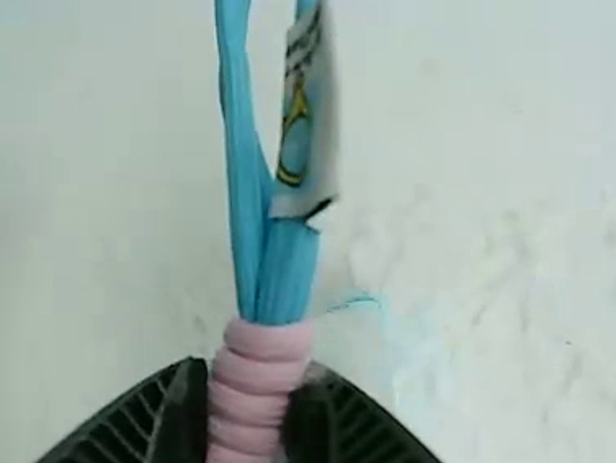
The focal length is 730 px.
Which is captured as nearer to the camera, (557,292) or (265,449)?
(265,449)

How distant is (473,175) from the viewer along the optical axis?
0.33m

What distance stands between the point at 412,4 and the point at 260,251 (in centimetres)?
26.6

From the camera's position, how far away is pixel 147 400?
12.1 cm

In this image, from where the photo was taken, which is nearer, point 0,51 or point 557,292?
point 557,292

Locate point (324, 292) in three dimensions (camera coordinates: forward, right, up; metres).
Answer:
(0.341, 0.008, -0.028)

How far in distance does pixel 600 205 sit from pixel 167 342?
0.682 feet

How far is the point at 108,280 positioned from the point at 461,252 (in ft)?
0.60

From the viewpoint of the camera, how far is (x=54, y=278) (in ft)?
1.29

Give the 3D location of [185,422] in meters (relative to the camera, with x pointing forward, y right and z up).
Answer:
(0.119, -0.020, -0.032)

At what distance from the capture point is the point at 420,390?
313 mm

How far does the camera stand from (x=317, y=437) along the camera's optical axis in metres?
0.12

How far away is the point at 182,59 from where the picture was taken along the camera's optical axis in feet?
1.36

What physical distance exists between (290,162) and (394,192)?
0.22 m

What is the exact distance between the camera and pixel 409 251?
33.2 centimetres

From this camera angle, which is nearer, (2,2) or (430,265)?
(430,265)

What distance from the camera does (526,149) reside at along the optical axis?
12.93 inches

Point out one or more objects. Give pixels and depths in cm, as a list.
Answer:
- strap (250, 143): 13.4 cm
- pink bead (249, 416): 12.9 cm
